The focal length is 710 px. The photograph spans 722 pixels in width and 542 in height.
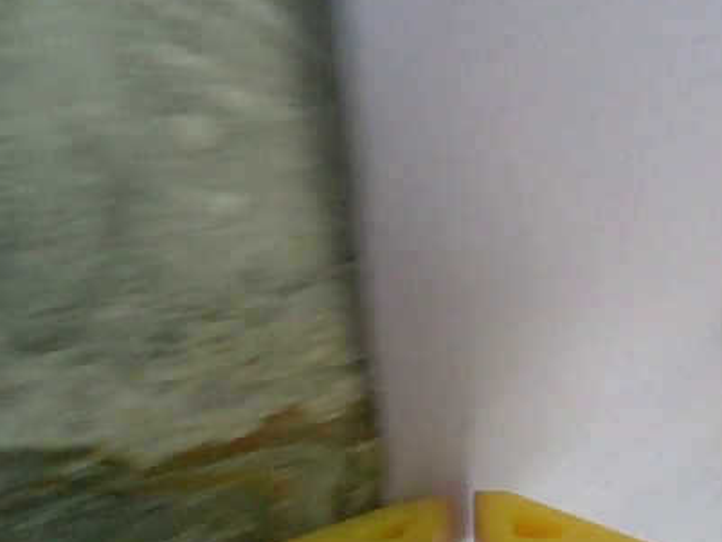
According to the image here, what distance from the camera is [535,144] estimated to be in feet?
0.259

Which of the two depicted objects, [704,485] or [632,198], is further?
[704,485]

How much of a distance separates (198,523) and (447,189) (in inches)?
1.68

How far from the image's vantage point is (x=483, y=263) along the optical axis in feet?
0.266

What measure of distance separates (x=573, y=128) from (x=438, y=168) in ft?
0.064

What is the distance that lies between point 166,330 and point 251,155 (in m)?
0.017

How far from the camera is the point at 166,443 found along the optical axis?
0.226 feet

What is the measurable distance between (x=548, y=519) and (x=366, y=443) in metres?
0.022

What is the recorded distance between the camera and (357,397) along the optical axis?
3.09 inches

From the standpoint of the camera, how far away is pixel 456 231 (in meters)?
0.077

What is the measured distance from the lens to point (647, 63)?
84mm

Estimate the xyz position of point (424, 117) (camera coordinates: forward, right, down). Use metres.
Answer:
(0.071, 0.006, -0.015)

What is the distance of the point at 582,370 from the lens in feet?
0.317

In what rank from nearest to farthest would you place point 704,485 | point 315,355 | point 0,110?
point 0,110
point 315,355
point 704,485

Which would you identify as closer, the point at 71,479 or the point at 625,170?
the point at 71,479

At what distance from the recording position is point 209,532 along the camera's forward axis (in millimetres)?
74

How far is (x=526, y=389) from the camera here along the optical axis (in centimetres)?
9.2

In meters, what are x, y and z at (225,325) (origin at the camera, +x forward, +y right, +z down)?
(0.068, -0.012, 0.005)

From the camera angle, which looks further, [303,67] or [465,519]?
[465,519]

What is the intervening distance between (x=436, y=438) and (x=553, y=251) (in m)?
0.027

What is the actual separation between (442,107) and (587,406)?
0.173ft

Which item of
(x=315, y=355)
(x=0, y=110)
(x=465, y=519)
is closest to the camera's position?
(x=0, y=110)

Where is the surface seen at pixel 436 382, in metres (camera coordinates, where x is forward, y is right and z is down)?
(0.083, 0.009, 0.013)
